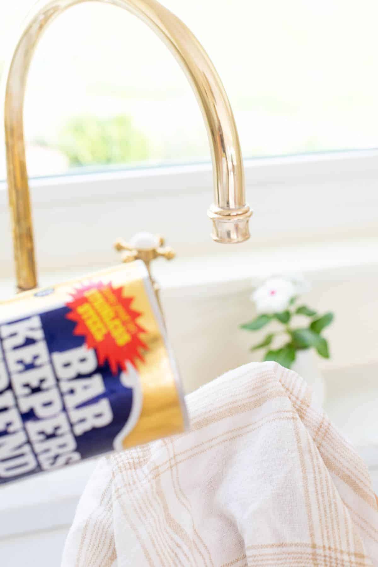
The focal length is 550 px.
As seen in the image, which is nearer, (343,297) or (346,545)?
(346,545)

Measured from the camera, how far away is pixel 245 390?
40 cm

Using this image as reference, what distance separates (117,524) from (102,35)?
2.50 feet

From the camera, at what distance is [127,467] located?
0.40 meters

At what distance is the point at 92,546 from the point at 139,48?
769 mm

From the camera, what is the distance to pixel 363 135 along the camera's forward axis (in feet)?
3.44

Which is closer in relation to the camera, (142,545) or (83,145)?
(142,545)

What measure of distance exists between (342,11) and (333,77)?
0.35 ft

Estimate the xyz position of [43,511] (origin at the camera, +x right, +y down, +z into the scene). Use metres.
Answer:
(-0.18, 0.29, 0.69)

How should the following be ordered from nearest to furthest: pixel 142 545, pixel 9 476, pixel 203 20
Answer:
1. pixel 9 476
2. pixel 142 545
3. pixel 203 20

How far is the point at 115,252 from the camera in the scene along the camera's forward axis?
96cm

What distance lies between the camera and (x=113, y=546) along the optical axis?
38 cm

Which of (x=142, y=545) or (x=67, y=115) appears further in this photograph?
(x=67, y=115)

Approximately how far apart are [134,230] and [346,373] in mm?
454

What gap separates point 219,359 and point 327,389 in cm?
19

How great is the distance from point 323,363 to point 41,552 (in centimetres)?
55

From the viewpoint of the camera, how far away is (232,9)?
89 cm

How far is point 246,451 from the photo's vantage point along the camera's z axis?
396 millimetres

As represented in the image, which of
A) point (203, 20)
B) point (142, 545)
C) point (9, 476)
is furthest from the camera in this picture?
point (203, 20)

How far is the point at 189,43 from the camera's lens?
286 millimetres

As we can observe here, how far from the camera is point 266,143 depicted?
3.36ft

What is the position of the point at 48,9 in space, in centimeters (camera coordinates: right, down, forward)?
(-8, -16, 33)

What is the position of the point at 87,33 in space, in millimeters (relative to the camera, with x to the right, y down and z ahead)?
(-162, -399, 871)
